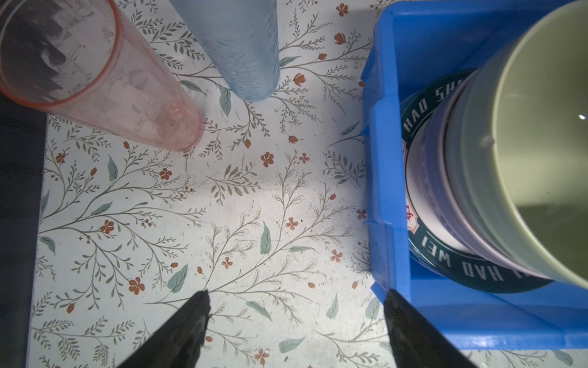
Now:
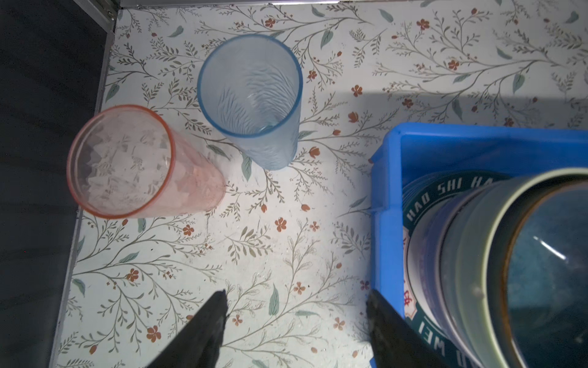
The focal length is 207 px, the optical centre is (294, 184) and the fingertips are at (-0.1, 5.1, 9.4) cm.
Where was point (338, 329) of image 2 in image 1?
[336, 262]
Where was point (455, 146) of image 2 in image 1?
[456, 33]
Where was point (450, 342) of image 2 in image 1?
[457, 253]
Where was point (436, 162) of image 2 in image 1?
[434, 67]
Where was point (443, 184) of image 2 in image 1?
[441, 89]
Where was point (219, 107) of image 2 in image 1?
out of view
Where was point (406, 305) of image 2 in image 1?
[408, 220]
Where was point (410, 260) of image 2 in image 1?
[409, 174]
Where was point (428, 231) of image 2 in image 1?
[427, 134]
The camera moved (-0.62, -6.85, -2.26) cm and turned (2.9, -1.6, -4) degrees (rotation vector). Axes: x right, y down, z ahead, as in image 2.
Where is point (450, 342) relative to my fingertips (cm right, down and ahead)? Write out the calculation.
Same point in image 1: (457, 253)
Lens distortion: small, but non-square pixels can throw off triangulation
Estimated depth ≈ 21.3 cm
Right of the camera ≈ 16.1 cm
Down from the camera ≈ 15.2 cm
From the fingertips = (right, down, depth) - fingertips = (16.1, 15.2, 21.3) - (-0.1, 5.1, 9.4) = (16.2, 10.1, 11.9) cm
Would closing now pinch that exact spot? no
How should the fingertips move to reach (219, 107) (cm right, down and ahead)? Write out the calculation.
Same point in image 1: out of view, so can't triangulate
Estimated depth ≈ 19.2 cm
Right of the camera ≈ -7.0 cm
Down from the camera ≈ -6.7 cm
From the fingertips = (right, down, depth) - fingertips = (-7.0, -6.7, 19.2) - (-0.1, 5.1, 9.4) = (-6.9, -11.8, 9.8) cm
Would closing now pinch that exact spot? no
